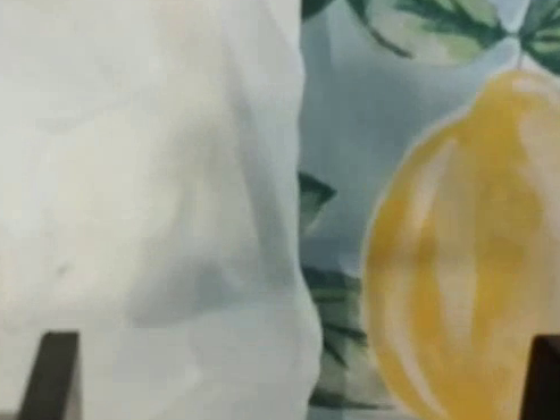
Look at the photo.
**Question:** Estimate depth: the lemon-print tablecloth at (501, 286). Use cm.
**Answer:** 19.5 cm

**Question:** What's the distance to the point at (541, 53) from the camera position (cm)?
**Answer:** 18.8 cm

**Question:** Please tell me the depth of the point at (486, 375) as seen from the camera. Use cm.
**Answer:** 19.8 cm

